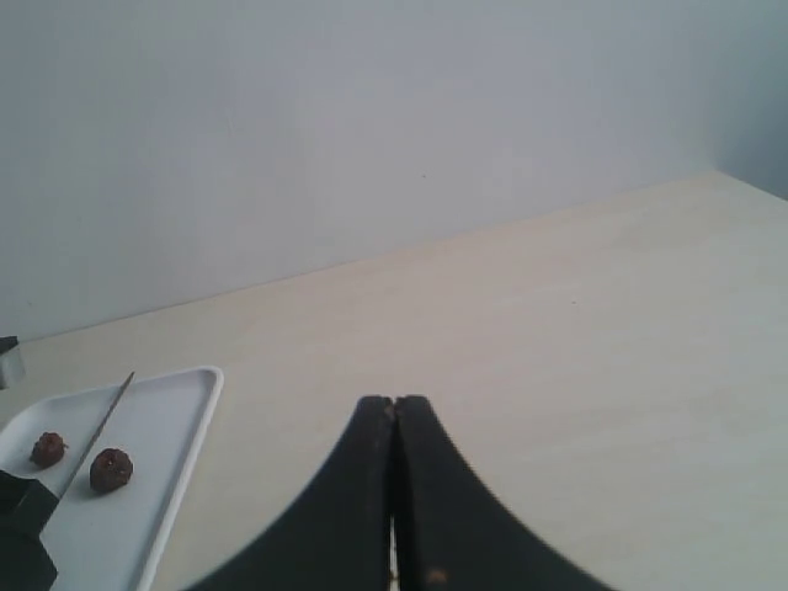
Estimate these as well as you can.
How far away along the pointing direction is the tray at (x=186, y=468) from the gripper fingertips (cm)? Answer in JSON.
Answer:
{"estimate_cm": 25.0}
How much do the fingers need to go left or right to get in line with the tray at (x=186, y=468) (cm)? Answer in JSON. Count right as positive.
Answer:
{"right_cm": -13.9}
